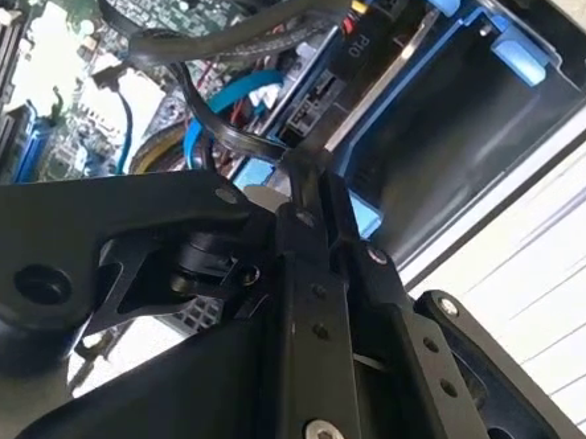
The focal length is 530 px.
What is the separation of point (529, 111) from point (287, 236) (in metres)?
0.109

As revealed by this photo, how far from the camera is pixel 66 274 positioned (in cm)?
7.4

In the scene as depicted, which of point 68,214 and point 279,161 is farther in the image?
point 279,161

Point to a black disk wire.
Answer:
[217,35]

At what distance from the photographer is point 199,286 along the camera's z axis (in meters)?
0.108

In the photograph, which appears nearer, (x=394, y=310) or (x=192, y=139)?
(x=394, y=310)

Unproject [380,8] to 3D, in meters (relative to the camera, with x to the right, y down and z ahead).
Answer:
(0.026, -0.062, 0.152)

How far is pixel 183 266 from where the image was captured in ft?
0.357

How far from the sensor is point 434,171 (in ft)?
0.718

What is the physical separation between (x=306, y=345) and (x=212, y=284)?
0.118 feet

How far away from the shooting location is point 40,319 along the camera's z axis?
6.7 cm

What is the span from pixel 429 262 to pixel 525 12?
0.083 meters

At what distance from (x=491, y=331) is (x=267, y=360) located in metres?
0.353

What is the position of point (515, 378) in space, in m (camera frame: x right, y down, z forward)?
(0.042, 0.030, 0.100)

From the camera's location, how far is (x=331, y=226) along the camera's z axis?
0.134m

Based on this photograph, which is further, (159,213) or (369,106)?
(369,106)

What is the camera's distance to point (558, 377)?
1.300ft

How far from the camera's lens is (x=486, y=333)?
0.363 ft
